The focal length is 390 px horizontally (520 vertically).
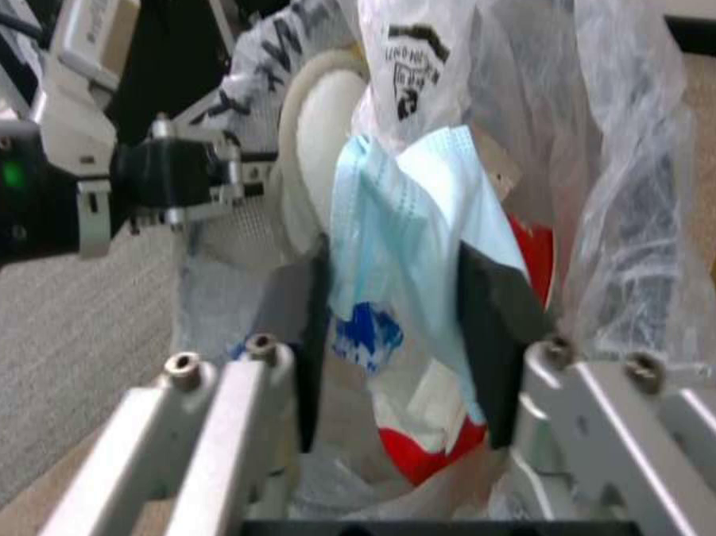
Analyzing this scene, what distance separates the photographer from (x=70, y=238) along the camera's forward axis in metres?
0.187

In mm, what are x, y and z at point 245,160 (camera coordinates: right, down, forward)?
(-68, -49, 233)

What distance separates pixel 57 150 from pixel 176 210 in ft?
0.175

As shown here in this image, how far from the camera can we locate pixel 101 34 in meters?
0.186

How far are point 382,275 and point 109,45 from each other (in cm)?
16.7

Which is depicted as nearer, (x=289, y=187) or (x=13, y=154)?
(x=13, y=154)

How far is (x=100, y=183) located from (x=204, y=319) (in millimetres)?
79

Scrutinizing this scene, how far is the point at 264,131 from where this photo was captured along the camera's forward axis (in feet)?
0.823

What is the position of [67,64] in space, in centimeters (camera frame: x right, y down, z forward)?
(-13.6, -7.2, 18.0)

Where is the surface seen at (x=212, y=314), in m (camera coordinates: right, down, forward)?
(-0.089, 0.021, 0.236)

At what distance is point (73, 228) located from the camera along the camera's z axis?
18.6cm

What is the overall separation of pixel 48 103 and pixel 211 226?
87 mm

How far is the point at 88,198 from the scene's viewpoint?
0.603 ft

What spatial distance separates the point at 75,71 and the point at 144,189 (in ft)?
0.161

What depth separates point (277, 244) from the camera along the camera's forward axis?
25.2 centimetres

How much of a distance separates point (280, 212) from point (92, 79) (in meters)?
0.109

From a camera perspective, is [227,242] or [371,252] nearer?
[371,252]

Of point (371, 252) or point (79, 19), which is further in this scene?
point (79, 19)

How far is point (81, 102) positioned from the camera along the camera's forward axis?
0.182 metres

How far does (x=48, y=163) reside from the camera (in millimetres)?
171

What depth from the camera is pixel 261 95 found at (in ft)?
0.809
